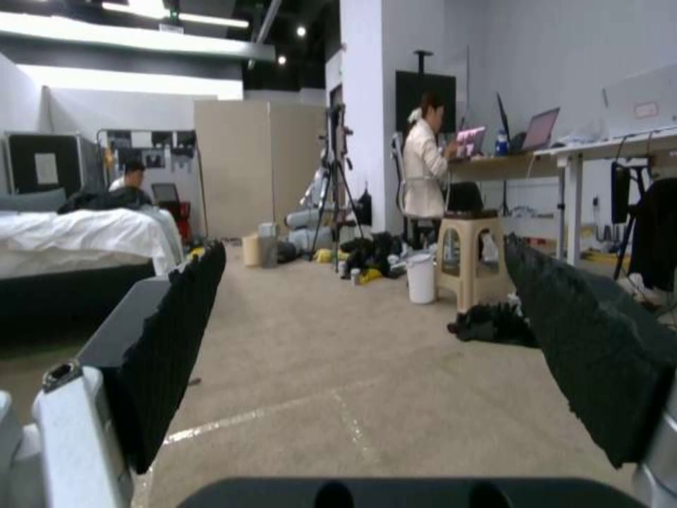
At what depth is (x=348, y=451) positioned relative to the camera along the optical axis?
1.055m

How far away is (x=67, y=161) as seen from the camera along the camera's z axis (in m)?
4.720

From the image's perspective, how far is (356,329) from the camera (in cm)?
198.5

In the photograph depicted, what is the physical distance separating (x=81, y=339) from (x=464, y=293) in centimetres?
226.1

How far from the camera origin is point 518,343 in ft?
5.515

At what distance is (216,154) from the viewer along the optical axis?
5.912 m

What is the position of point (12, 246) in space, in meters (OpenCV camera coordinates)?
(-1.654, -0.029, 1.724)

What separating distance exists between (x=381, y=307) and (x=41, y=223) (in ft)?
6.475

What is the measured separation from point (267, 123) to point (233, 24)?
3.066m

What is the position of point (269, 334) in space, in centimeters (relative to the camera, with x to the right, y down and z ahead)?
(-40.7, 34.9, 198.2)

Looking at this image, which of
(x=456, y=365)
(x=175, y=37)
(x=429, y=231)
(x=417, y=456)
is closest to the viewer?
(x=417, y=456)

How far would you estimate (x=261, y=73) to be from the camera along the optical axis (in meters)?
8.982

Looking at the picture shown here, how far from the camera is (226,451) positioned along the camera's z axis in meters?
1.082

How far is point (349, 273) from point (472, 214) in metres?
1.243

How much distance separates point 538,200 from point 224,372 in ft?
15.556

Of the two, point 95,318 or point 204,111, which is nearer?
point 95,318

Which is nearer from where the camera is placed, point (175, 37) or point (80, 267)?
point (80, 267)

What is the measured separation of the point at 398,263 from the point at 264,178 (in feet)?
12.439

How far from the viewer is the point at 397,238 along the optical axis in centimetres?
436.5

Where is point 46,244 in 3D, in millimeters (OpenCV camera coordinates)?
(-1526, -38, 1771)

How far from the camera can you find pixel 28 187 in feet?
15.010

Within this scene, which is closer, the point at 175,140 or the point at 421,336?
the point at 421,336

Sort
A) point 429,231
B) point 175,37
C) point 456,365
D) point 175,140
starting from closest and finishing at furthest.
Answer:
point 456,365
point 429,231
point 175,140
point 175,37
